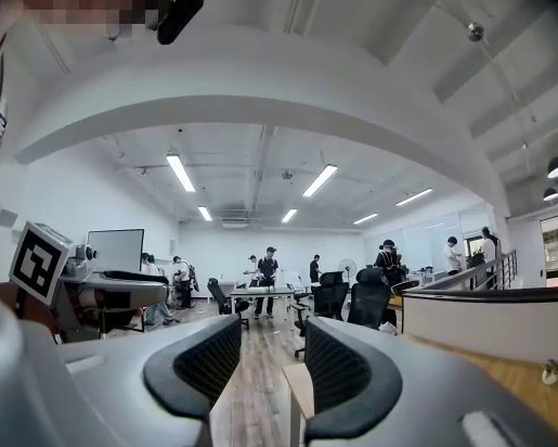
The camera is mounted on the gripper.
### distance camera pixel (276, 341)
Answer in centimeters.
234.8 cm.

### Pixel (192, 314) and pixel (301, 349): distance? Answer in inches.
130.0 in.

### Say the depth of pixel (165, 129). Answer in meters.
2.265 m.

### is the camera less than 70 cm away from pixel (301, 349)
No.

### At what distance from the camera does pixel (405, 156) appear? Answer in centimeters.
135.0 cm.

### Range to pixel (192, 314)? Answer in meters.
3.648 m.

